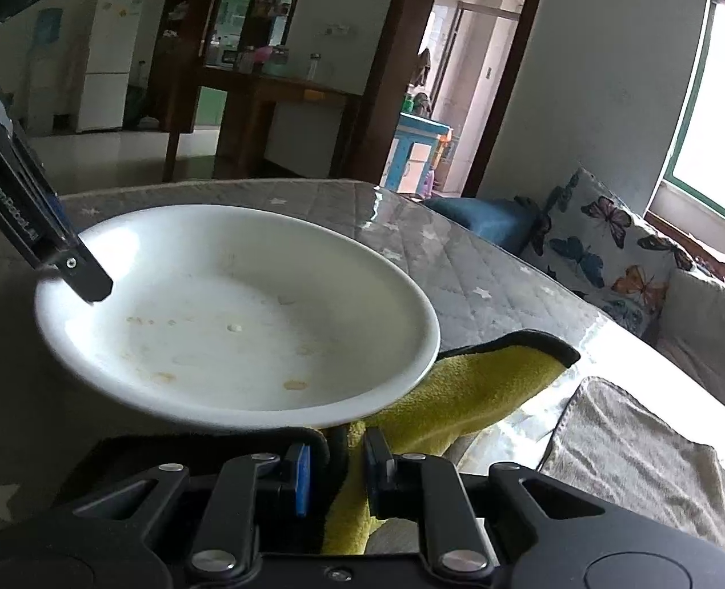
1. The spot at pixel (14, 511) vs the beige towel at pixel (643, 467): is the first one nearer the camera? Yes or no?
Yes
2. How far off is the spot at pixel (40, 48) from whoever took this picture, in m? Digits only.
2.6
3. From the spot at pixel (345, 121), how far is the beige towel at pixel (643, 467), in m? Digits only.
2.4
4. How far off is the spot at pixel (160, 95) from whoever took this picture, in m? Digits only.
3.6
